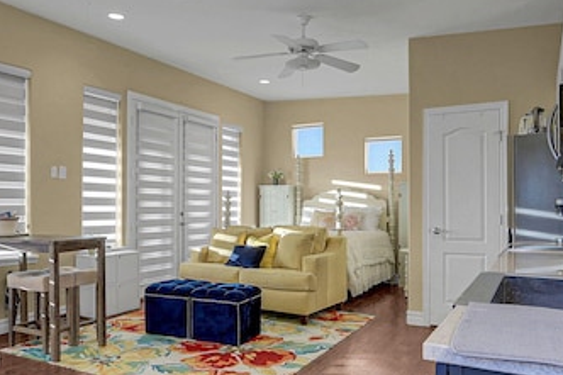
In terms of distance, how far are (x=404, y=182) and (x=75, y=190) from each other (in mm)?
4923

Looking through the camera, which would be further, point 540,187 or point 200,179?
point 200,179

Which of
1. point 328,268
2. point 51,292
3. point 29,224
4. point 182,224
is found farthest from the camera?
point 182,224

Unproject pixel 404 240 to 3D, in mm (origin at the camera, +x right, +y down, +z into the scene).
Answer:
(1771, 778, 8324)

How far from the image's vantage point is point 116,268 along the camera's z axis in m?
5.43

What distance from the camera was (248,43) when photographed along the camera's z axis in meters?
5.87

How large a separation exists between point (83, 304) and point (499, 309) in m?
4.55

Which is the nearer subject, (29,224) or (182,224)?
(29,224)

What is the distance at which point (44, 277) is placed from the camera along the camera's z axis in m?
4.01

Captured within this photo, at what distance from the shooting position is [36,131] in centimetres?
487

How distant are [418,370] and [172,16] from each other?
141 inches

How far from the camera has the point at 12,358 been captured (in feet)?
12.6

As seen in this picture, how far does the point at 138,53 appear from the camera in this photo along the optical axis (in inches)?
243

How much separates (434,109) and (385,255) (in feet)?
9.23

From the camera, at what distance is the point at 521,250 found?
3.49 m

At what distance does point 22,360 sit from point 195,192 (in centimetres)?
373

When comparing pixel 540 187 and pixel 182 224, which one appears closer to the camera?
pixel 540 187

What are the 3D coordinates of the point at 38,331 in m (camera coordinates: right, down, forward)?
(-1.83, 1.08, 3.98)

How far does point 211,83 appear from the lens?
764cm

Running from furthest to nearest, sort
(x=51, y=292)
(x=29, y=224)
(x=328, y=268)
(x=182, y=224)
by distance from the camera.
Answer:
(x=182, y=224) > (x=328, y=268) > (x=29, y=224) > (x=51, y=292)

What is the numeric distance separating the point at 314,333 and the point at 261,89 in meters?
4.34

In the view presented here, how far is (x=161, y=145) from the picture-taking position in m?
6.57

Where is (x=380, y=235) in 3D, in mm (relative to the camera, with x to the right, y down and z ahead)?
(1329, 655, 7735)
